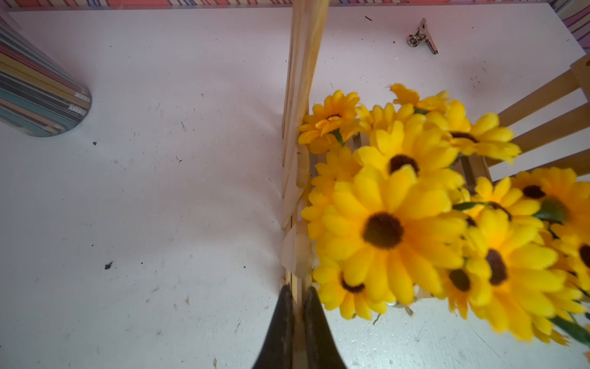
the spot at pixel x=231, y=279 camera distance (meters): 0.227
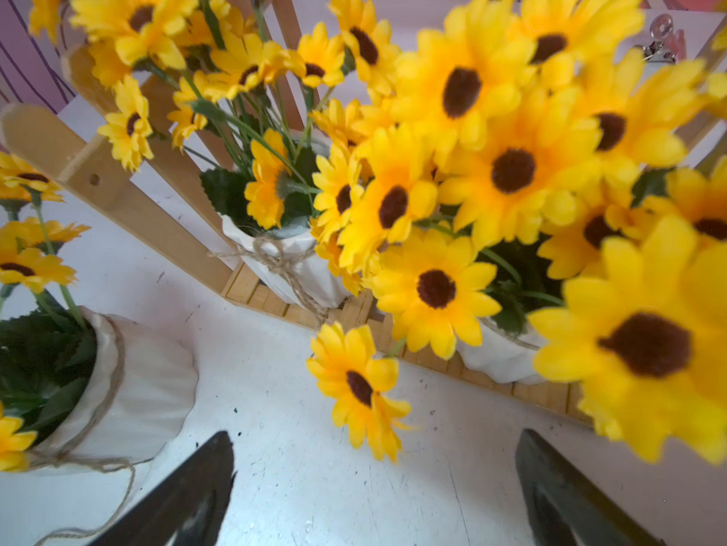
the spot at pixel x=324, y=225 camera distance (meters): 0.125
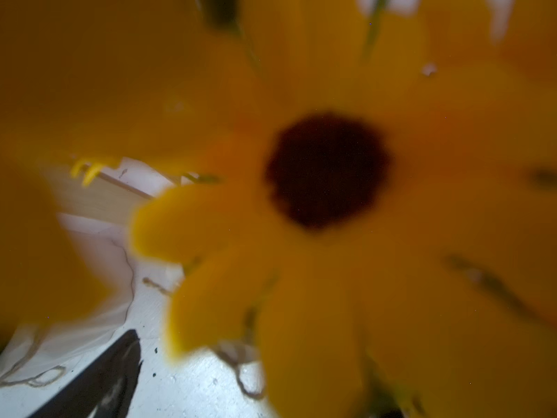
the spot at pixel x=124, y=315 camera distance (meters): 0.180
